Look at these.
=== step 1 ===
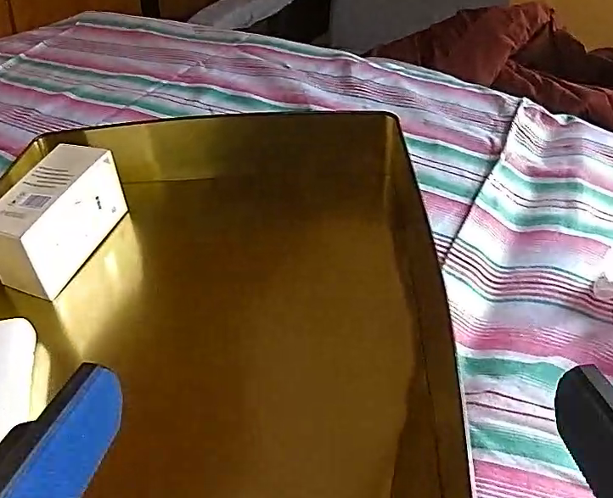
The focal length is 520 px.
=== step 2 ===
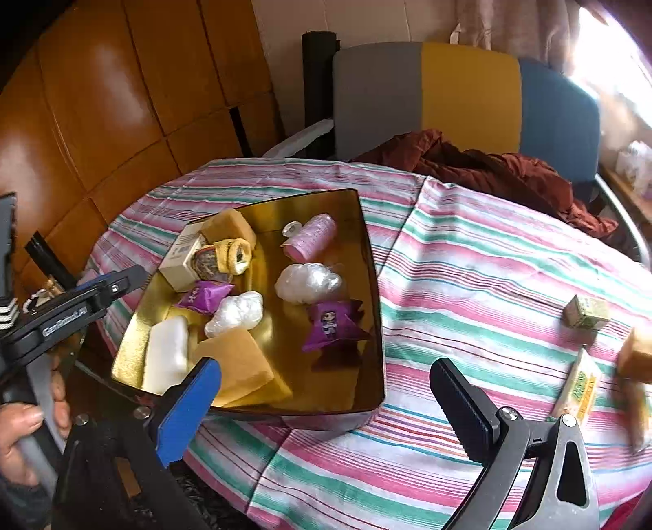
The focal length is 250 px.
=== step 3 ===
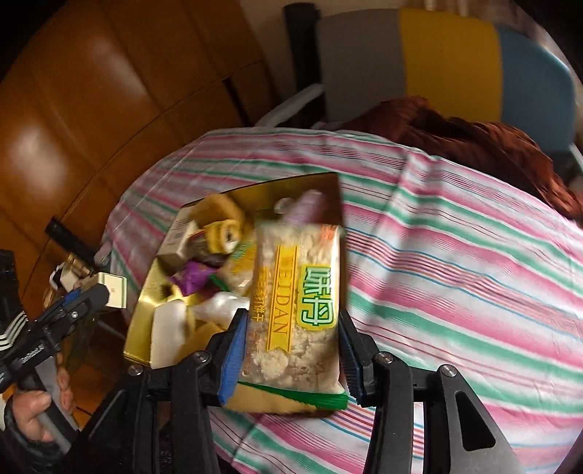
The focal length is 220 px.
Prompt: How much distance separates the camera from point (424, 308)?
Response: 19.5 centimetres.

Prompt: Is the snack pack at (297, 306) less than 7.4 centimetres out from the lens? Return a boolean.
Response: False

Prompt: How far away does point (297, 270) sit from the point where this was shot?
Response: 11.9 centimetres.

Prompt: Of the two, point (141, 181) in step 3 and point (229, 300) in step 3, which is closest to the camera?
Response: Point (229, 300) in step 3.

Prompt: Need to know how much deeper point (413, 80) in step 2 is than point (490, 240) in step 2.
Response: 35.0 centimetres.

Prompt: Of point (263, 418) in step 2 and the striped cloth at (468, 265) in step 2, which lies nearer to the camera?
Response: Point (263, 418) in step 2.

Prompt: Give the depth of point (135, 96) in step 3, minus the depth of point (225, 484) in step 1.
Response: 35.5 centimetres.

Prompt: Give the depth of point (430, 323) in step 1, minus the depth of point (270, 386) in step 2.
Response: 3.2 centimetres.

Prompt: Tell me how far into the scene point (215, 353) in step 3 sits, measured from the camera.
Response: 8.2 centimetres.

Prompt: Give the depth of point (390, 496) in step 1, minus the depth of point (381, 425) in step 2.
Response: 3.4 centimetres.

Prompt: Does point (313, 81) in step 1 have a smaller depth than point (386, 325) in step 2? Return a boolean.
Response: False

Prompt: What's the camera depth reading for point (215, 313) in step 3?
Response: 22.4 centimetres.

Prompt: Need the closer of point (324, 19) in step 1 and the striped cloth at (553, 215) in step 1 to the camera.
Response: The striped cloth at (553, 215) in step 1.

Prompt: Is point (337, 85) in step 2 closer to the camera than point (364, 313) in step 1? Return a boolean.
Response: False

